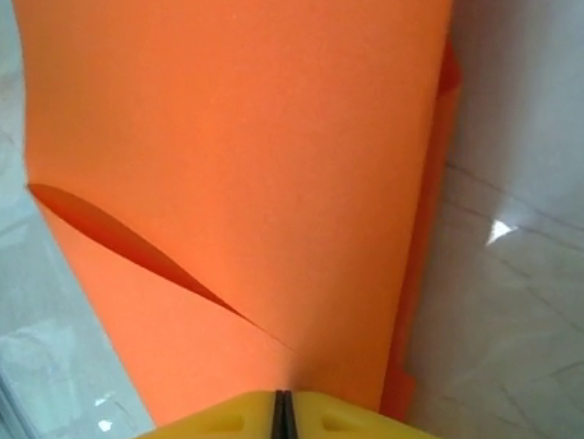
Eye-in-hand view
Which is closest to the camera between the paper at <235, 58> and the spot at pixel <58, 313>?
the paper at <235, 58>
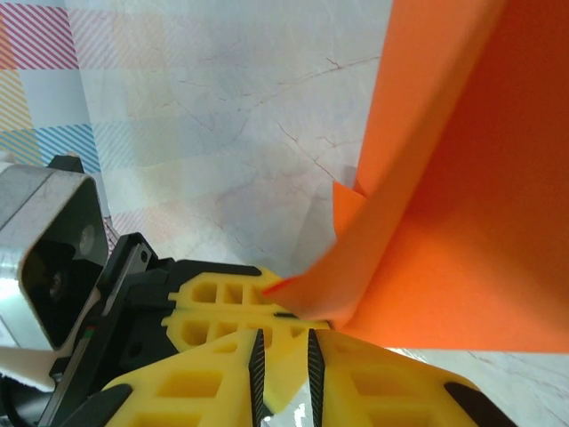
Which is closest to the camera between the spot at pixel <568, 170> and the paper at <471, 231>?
the spot at pixel <568, 170>
